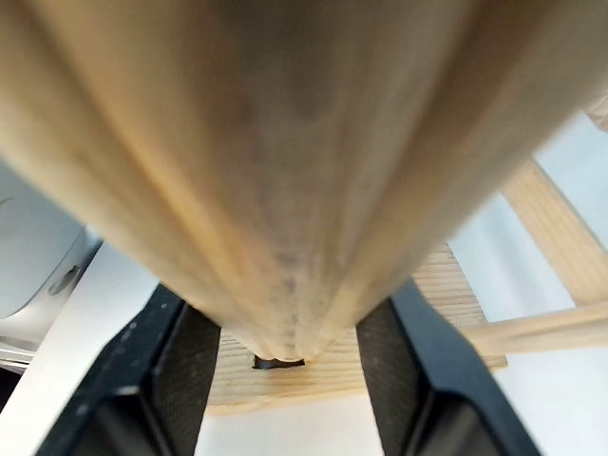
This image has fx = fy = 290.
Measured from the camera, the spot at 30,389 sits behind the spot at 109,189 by 5.4 in.
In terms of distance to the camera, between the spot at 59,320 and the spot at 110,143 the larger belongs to the spot at 59,320.
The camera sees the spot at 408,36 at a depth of 1.1 in.
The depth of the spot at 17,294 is 6.6 in.
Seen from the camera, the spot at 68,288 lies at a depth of 8.5 in.
